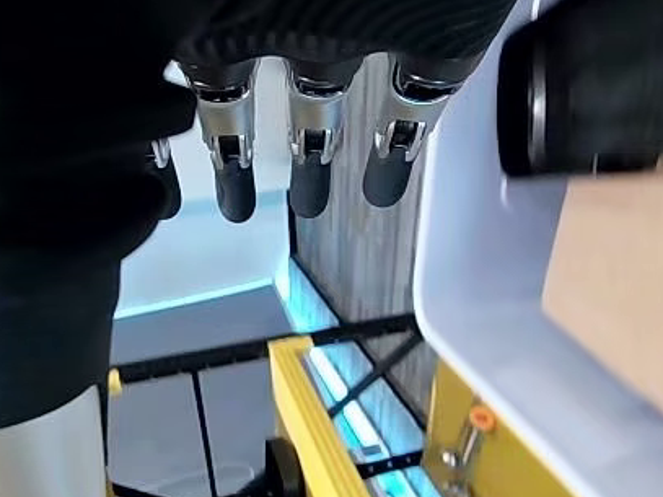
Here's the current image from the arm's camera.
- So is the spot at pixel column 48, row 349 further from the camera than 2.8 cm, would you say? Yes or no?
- Yes.
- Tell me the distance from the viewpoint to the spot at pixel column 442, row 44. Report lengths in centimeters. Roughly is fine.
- 9 cm.
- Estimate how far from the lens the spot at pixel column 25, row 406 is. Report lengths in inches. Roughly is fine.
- 2 in.
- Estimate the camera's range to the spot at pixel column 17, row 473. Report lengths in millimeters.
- 60 mm.
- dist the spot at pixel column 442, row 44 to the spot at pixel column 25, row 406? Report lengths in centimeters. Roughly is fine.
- 8 cm.
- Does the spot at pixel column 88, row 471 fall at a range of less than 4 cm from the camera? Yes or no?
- No.
